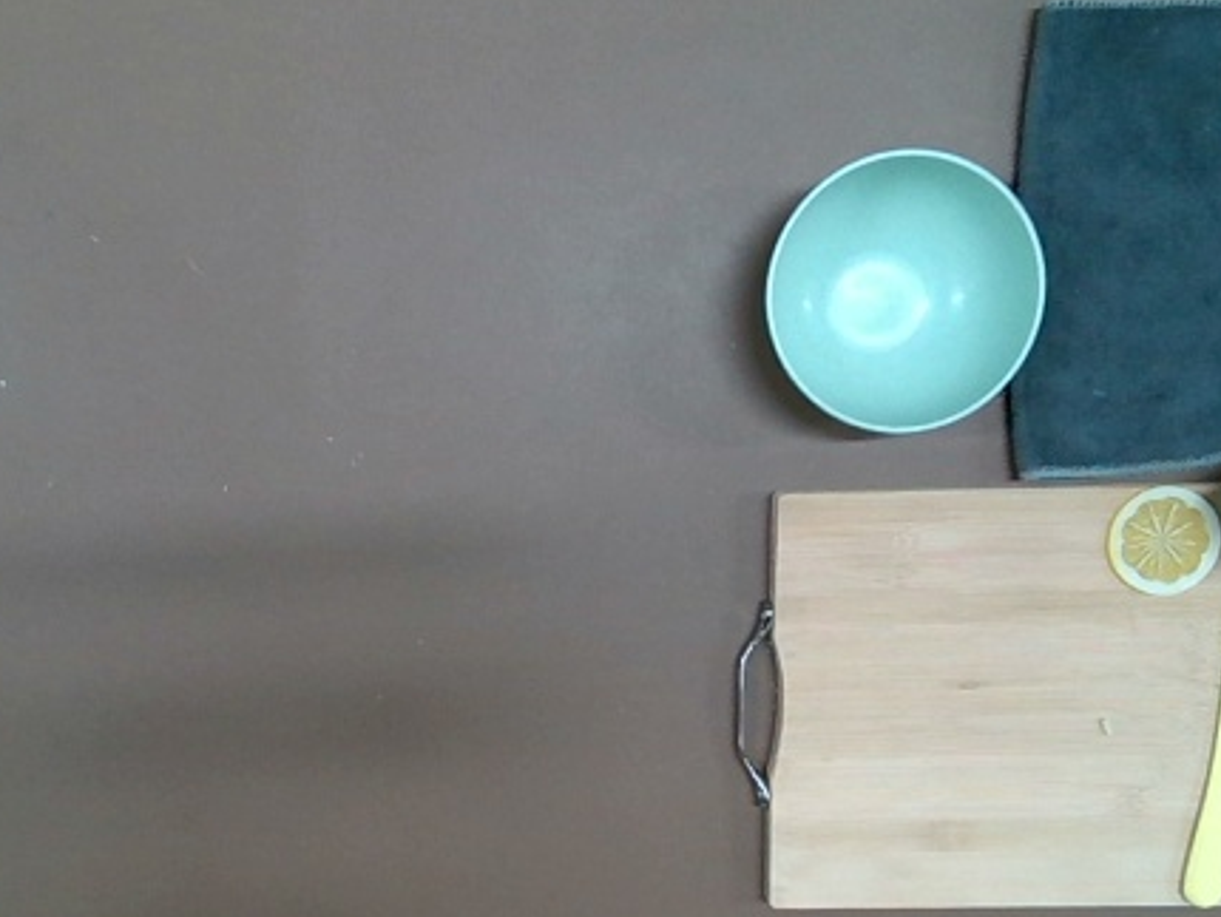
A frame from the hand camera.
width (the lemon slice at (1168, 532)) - 0.06 m
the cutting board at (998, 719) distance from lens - 0.60 m
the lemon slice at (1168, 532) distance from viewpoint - 0.58 m
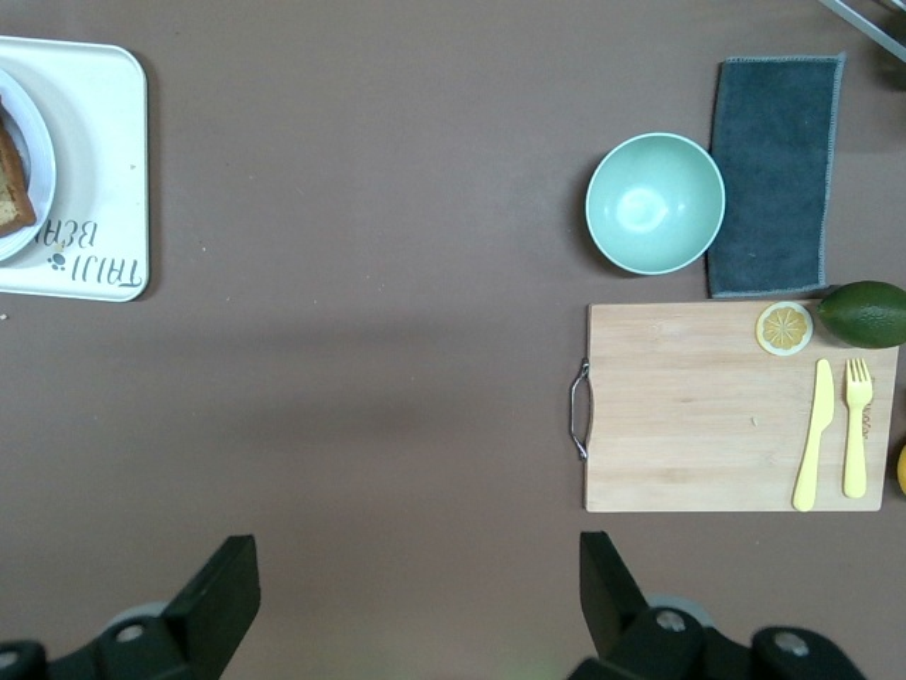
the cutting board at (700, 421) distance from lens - 0.60 m
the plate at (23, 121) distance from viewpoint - 0.58 m
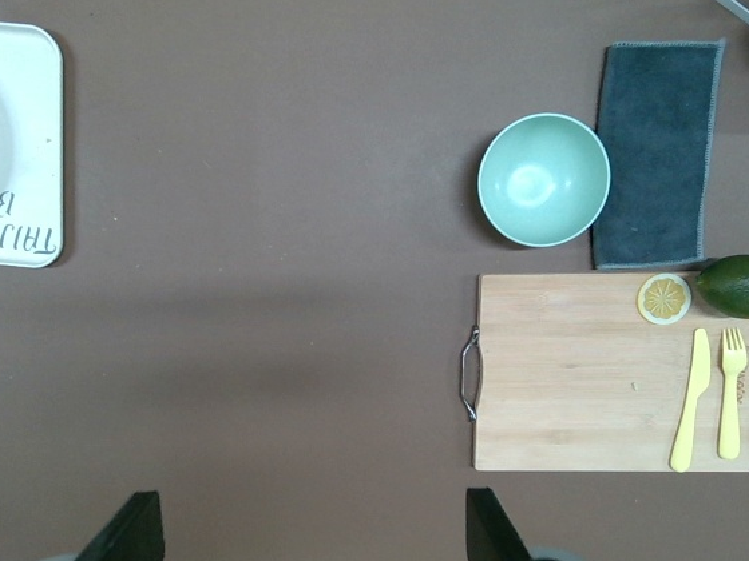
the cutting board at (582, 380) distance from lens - 0.60 m
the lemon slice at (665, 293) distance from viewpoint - 0.58 m
